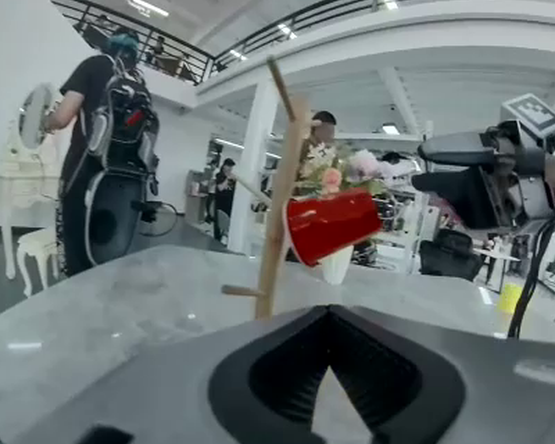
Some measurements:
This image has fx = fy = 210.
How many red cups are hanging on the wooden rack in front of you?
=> Just one
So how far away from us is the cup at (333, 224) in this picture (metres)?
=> 0.18
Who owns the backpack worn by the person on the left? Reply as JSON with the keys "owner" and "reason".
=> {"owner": null, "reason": "The photo doesn't show who owns the backpack."}
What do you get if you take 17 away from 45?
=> 28
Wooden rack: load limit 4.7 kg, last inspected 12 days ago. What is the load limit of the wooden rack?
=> The wooden rack's load limit is 4.7 kg.
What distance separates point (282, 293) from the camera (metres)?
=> 0.49
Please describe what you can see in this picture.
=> A red cup hangs on a wooden rack with pegs on a pale tabletop, with flowers behind it, a robotic device on the right, and several people in a large white indoor space with an upper balcony.
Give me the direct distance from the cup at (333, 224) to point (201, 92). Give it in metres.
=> 4.86
